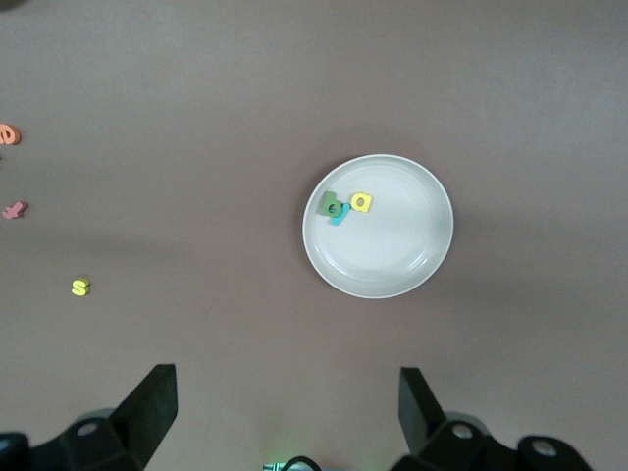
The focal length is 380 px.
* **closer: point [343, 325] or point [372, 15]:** point [372, 15]
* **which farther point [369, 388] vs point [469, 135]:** point [369, 388]
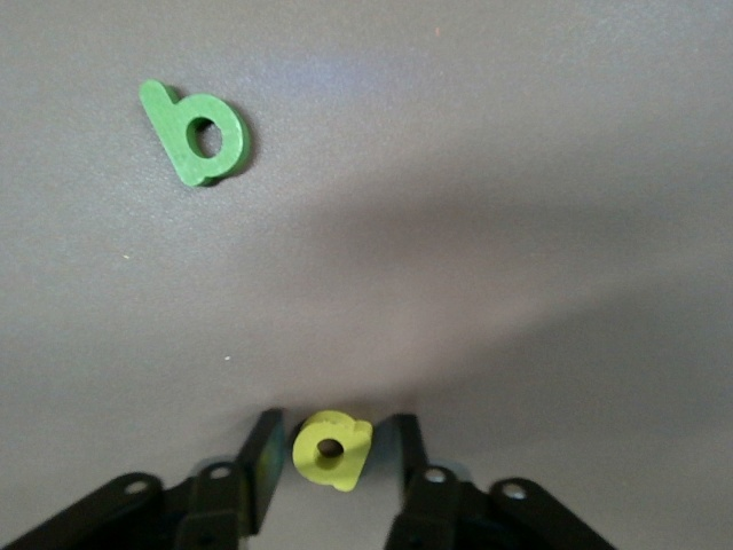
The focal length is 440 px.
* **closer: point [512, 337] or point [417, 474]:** point [417, 474]
